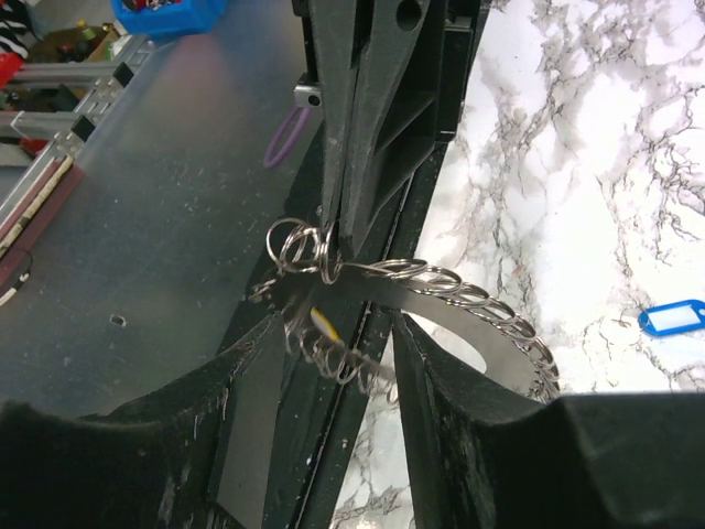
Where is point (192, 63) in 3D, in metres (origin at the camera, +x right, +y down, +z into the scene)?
(-0.254, -0.317, 0.668)

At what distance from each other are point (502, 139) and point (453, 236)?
0.402 ft

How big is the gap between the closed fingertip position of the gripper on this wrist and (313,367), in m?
0.23

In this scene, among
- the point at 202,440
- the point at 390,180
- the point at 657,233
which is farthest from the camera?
the point at 657,233

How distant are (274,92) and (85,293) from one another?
340 millimetres

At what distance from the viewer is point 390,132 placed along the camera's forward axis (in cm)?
16.0

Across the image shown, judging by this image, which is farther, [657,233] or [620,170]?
[620,170]

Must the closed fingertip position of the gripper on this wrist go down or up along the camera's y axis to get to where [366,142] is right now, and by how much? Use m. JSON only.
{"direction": "up", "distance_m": 0.061}

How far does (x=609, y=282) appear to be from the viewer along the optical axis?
0.34 metres

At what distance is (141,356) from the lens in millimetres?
424

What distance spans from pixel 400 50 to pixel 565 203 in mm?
295

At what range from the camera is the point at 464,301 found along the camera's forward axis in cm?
15.8

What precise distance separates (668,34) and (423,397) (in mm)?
536

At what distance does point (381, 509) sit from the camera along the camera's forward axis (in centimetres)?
30.4

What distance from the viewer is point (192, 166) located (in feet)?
1.79

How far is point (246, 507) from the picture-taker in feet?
0.32

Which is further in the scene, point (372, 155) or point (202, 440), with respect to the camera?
point (372, 155)

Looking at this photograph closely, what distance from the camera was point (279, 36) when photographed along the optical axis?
63.3 cm

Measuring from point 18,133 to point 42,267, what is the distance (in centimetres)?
31.5

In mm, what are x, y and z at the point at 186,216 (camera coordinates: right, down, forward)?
(-197, -59, 503)

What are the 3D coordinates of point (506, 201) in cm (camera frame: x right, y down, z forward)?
(13.9, -6.1, 39.8)

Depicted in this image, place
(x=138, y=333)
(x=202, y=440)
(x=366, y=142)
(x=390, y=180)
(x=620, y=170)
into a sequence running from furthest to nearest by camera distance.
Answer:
(x=138, y=333) > (x=620, y=170) > (x=390, y=180) > (x=366, y=142) > (x=202, y=440)

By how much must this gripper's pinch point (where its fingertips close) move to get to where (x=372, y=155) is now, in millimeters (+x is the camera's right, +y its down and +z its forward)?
(12, -58, 0)

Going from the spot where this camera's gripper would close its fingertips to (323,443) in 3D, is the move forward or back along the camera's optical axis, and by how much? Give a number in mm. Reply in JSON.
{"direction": "forward", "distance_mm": 191}

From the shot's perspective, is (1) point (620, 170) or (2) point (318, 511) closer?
(2) point (318, 511)

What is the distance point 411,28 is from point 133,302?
1.402 feet

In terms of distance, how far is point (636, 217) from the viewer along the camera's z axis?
35.6 cm
